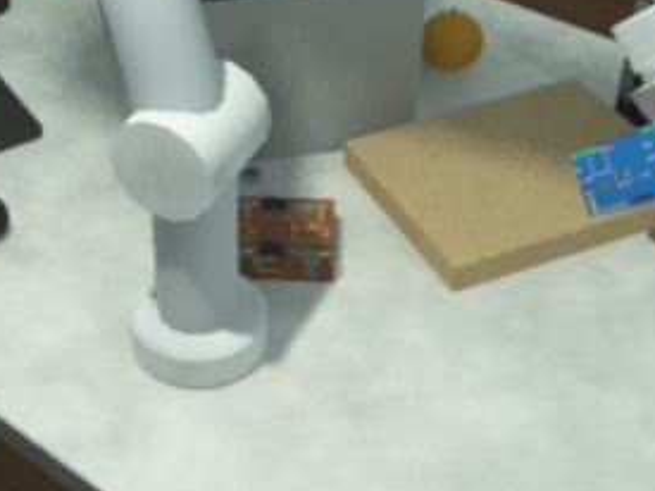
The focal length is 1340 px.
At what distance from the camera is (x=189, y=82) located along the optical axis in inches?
33.84

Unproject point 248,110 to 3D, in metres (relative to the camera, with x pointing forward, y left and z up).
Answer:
(0.905, 0.053, 0.091)

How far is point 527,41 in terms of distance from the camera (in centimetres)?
138.3

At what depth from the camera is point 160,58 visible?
2.772 feet

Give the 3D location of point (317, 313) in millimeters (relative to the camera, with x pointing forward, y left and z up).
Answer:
(1069, 8, -54)

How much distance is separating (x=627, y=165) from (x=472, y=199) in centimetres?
39.2

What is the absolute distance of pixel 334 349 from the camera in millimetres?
1040

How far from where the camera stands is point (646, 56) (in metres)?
0.694

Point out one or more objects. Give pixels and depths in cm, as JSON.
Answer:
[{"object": "box", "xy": [287, 239], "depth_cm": 109.4}]

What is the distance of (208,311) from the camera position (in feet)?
3.218

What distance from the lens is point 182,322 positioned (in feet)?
3.242

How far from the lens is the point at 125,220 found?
3.764 ft
